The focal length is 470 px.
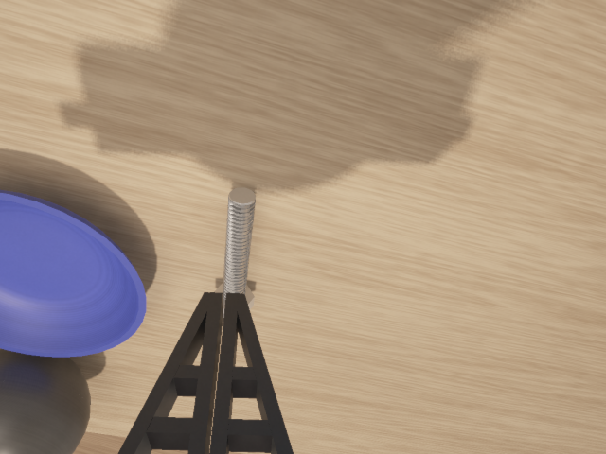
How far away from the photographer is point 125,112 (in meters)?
0.15

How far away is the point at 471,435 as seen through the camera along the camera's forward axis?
0.32 metres

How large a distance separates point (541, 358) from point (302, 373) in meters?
0.12

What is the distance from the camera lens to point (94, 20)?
0.426 feet

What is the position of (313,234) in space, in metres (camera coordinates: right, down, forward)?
(0.004, 0.003, 0.189)

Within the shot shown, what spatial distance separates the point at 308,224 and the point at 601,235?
0.380ft

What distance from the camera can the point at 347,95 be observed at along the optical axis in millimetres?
149

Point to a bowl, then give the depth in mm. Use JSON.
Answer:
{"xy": [12, 271], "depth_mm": 193}

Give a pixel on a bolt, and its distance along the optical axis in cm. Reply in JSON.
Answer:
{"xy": [238, 244], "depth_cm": 17.5}

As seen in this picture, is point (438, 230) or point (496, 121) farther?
point (438, 230)

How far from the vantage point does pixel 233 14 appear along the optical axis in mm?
131

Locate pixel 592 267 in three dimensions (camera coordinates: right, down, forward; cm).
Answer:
(12.1, 1.7, 20.8)

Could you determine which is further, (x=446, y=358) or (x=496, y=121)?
(x=446, y=358)

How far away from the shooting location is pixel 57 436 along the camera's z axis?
0.664 feet

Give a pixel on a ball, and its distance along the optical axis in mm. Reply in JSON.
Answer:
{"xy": [15, 407], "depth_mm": 193}

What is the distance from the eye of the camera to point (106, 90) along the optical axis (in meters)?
0.14

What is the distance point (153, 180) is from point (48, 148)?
0.121 feet

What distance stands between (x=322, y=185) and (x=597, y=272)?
128 millimetres

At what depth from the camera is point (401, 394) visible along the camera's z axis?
27.9 cm
